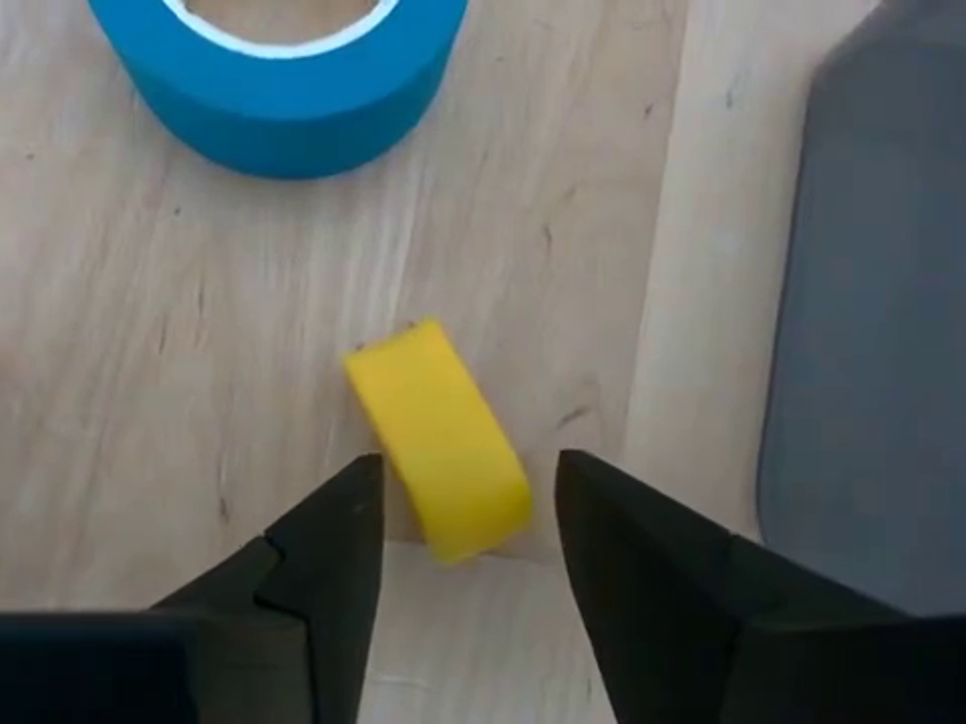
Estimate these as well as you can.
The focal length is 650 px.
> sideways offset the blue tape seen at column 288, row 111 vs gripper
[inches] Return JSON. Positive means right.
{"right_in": -1.1}
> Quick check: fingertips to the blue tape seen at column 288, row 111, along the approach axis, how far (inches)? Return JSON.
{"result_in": 0.5}
